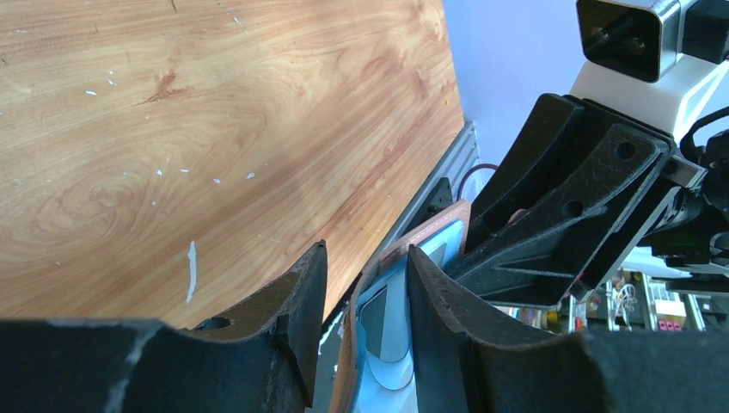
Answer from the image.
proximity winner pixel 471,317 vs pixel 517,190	pixel 471,317
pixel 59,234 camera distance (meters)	0.15
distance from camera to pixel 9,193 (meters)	0.14
